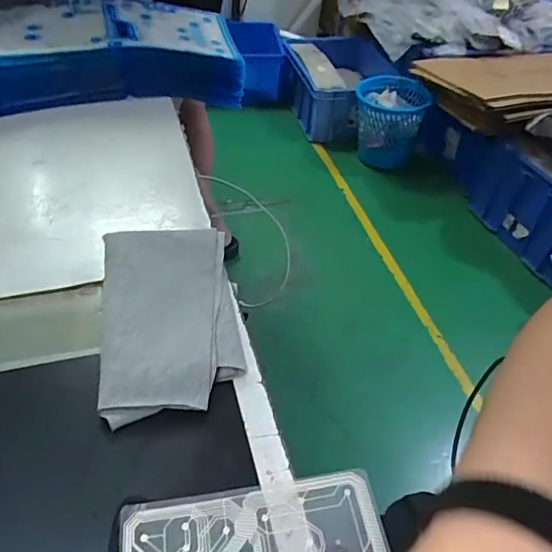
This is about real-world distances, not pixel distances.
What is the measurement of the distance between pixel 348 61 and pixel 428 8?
17.54 inches

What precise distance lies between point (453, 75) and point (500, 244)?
2.741 feet

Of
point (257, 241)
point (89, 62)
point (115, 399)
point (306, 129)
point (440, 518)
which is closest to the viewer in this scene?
point (440, 518)

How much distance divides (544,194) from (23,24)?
160.6 centimetres

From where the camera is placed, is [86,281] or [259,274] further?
[259,274]

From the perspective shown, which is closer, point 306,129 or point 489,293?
point 489,293

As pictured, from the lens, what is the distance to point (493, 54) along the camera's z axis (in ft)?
7.630

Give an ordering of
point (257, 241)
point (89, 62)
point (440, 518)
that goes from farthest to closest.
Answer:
1. point (257, 241)
2. point (89, 62)
3. point (440, 518)

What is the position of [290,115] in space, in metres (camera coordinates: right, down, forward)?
(0.071, -0.772, 2.382)

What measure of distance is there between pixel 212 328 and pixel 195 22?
1.403ft

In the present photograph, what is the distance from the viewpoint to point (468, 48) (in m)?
2.293

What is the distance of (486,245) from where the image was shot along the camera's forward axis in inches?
72.87

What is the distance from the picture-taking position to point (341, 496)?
0.247m

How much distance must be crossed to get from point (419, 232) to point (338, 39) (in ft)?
4.327

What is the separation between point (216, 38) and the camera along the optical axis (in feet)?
1.870

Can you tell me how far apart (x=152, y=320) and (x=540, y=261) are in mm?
1721

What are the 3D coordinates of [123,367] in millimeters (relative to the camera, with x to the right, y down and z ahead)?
(-85, 51, 278)

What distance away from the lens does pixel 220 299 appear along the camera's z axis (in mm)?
326

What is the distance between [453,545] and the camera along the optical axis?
0.584 ft

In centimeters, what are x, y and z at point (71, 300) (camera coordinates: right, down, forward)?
(-13.7, 1.6, 33.3)

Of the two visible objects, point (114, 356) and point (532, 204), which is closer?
point (114, 356)

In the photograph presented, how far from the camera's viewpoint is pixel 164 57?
1.731ft

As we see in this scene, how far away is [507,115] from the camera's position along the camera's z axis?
5.627 ft
